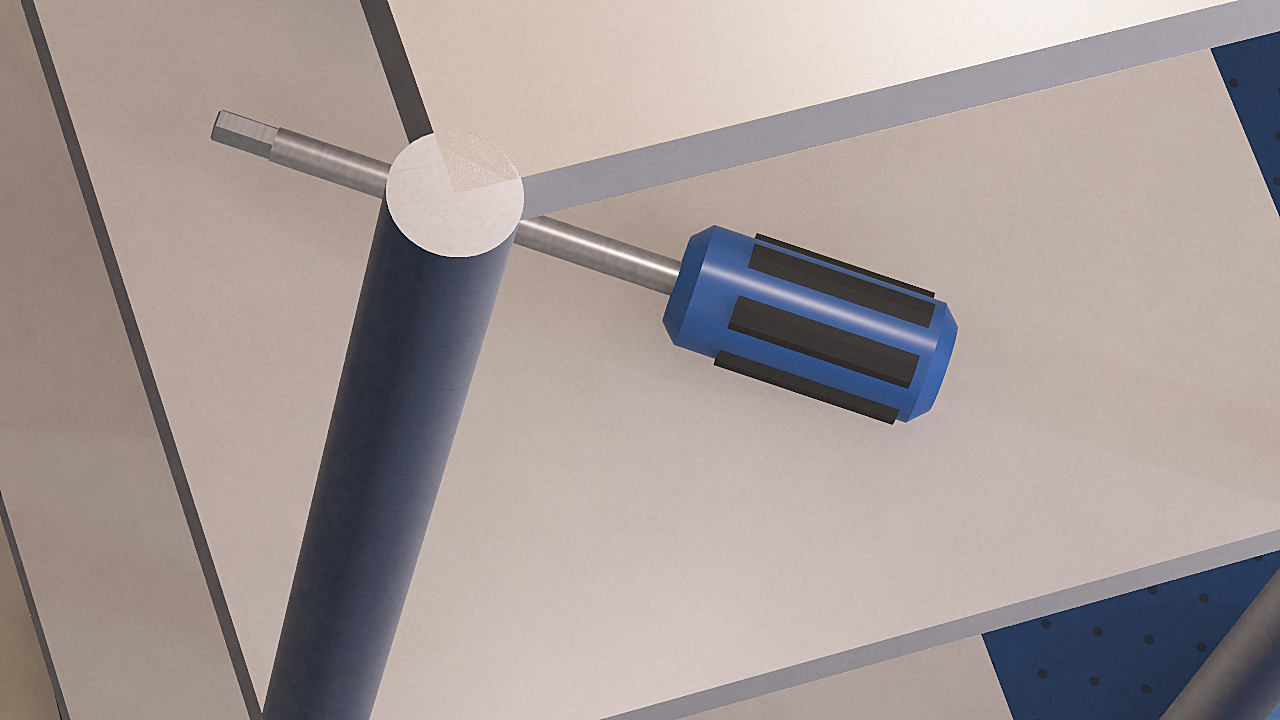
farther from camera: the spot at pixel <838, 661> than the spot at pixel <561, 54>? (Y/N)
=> Y
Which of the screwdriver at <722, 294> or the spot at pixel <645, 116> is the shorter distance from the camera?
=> spot at pixel <645, 116>
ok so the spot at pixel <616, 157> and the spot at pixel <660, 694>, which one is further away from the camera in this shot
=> spot at pixel <660, 694>
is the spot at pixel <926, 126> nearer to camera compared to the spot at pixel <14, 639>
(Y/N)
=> Y
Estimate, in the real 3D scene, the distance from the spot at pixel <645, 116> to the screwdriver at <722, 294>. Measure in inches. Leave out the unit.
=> 8.7
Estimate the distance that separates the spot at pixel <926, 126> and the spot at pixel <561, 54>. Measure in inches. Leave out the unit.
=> 10.5
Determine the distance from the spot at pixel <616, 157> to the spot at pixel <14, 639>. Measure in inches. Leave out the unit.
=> 27.7
